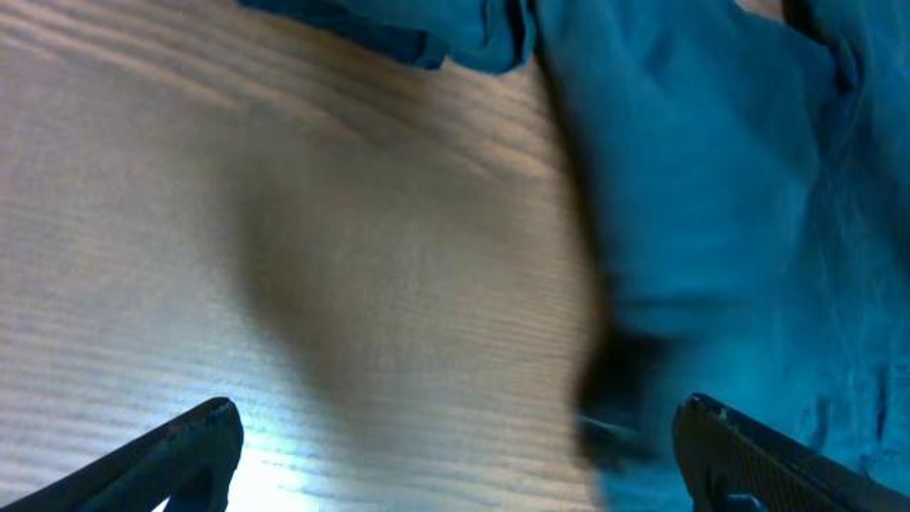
The cloth seen at (737, 111) is positioned to the gripper's right.
The forward offset of the cloth seen at (737, 111) from the gripper's fingertips along the tool axis is twenty-six centimetres.
